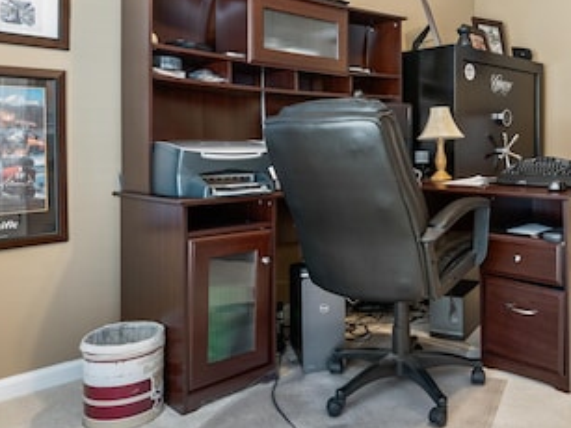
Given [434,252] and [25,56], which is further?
[25,56]

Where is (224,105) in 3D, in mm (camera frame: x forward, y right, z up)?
(2750, -287, 546)

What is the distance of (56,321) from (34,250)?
1.01 ft

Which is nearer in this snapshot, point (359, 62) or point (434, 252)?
point (434, 252)

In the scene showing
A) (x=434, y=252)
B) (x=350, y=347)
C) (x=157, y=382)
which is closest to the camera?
(x=434, y=252)

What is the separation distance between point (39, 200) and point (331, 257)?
1225 mm

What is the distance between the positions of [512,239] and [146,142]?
1.54 meters

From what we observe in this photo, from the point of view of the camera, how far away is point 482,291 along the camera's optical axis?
7.64 feet

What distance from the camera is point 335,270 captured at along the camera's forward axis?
1976 millimetres

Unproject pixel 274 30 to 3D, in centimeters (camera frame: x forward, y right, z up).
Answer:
(248, -5, 85)

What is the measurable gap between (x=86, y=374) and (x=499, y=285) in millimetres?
1591

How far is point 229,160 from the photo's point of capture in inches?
89.7

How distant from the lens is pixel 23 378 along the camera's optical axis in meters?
2.46

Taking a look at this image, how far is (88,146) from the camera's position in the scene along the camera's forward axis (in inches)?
98.0

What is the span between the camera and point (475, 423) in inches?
75.1

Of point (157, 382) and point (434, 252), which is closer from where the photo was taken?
point (434, 252)

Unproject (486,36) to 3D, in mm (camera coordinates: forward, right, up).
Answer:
(3649, 1456, 1292)

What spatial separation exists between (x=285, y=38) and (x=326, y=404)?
1586mm

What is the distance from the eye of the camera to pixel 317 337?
8.08 ft

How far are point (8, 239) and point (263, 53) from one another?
4.05 feet

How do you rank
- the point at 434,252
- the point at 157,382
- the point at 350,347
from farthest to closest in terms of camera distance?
the point at 350,347 > the point at 157,382 > the point at 434,252

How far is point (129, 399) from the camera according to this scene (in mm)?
2111

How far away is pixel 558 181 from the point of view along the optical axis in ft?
6.99
